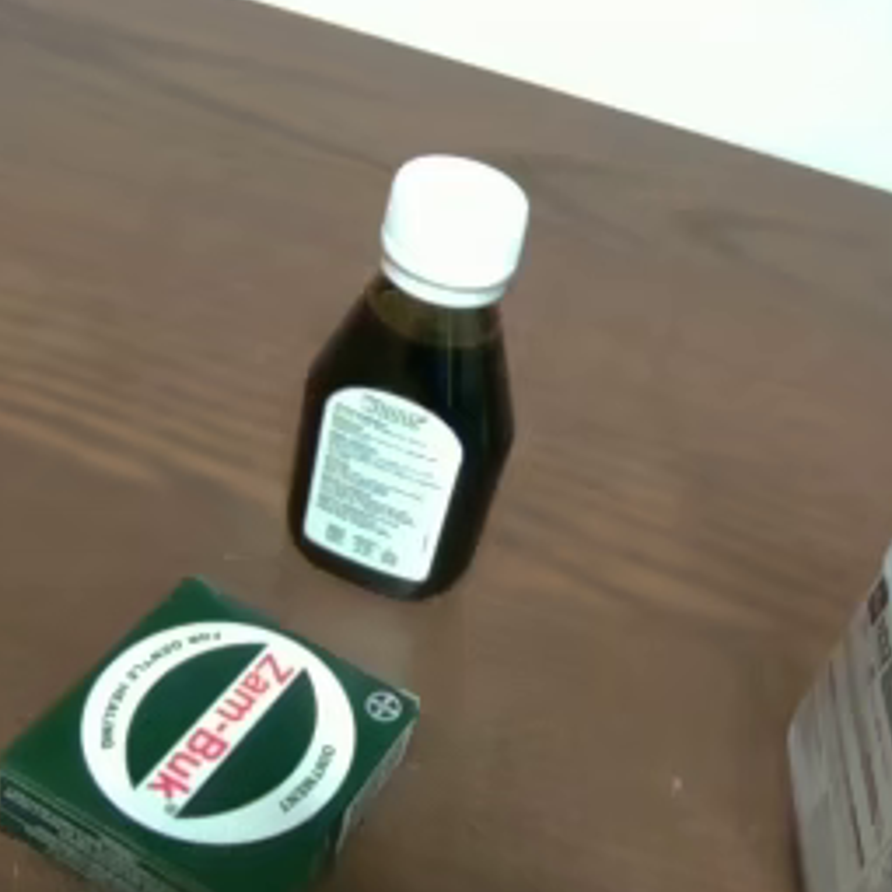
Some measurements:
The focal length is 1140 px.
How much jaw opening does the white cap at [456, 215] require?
0.03 m
